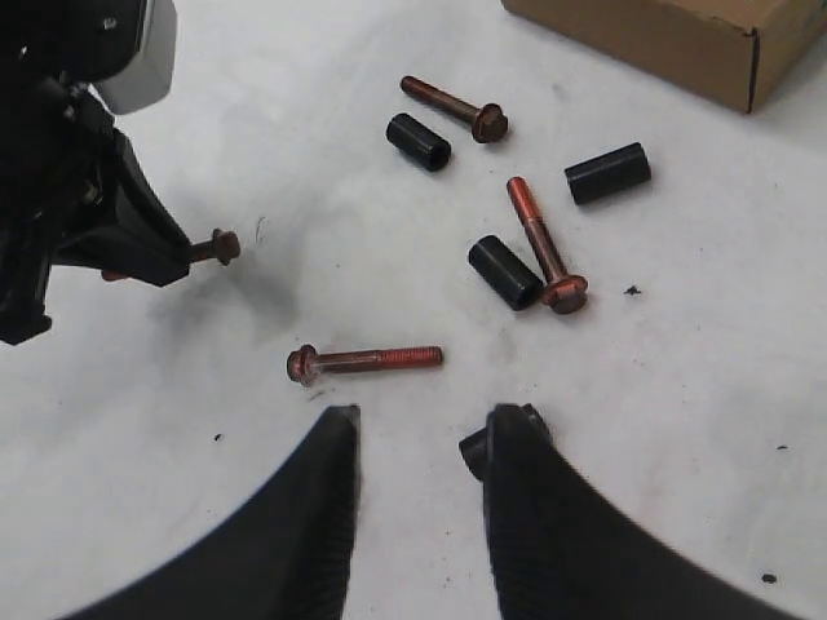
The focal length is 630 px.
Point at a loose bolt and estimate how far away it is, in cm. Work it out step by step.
Position in the image: (367, 362)
Endpoints: (287, 365), (442, 365)
Apparent size = 442 - 287 = 155 px
Physical size ≈ 7.4 cm
Distance from the camera = focal length * physical size / apparent size = 630 * 7.4 / 155 = 30.1 cm
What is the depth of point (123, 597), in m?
0.062
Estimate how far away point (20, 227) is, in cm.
23.6
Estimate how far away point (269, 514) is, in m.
0.079
